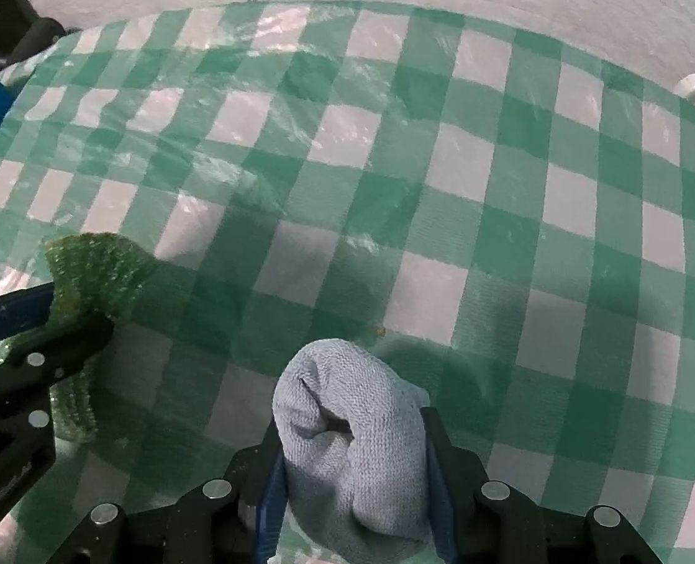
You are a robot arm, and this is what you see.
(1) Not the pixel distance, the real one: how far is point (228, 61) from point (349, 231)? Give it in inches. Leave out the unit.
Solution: 5.3
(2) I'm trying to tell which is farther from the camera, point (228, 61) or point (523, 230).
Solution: point (228, 61)
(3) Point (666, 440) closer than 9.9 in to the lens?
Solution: yes
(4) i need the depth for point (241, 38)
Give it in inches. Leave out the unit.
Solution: 7.7
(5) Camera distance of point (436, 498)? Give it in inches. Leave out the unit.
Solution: 3.0
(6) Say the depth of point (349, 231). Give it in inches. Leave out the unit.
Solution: 6.7
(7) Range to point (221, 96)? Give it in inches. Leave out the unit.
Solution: 7.6
